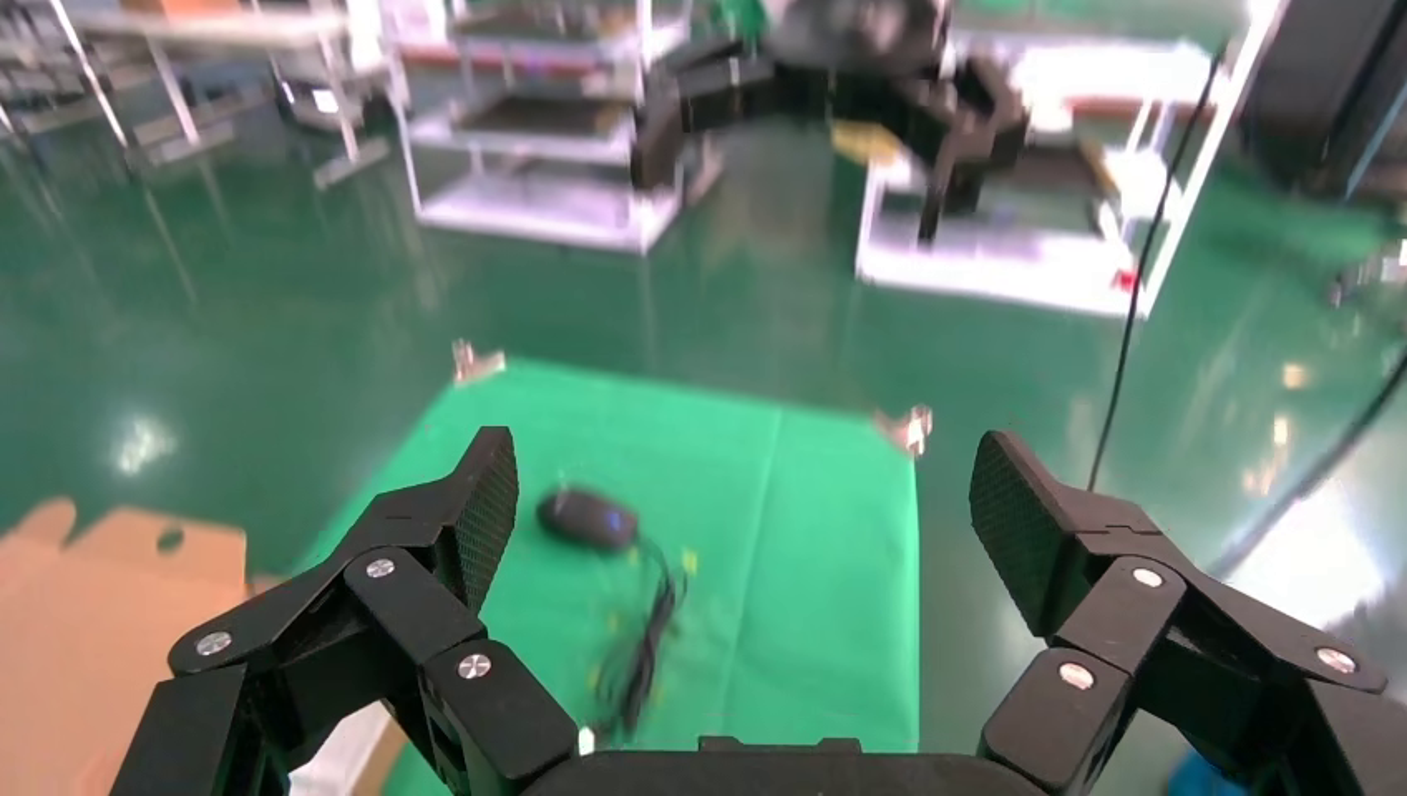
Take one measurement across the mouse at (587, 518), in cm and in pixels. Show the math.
Real span ~ 9.9 cm
Opposite edges: (539, 502), (637, 535)
Span in the image = sqrt((637 - 539)**2 + (535 - 502)**2) = 103 px
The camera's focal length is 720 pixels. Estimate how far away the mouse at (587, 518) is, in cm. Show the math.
Distance from the camera = focal length * real span / span in the image = 720 * 9.9 / 103 = 69.2 cm
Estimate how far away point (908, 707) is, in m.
0.575
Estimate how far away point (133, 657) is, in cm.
58.7
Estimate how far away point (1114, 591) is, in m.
0.102
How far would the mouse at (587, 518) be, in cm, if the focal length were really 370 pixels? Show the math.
Distance from the camera = focal length * real span / span in the image = 370 * 9.9 / 103 = 35.6 cm
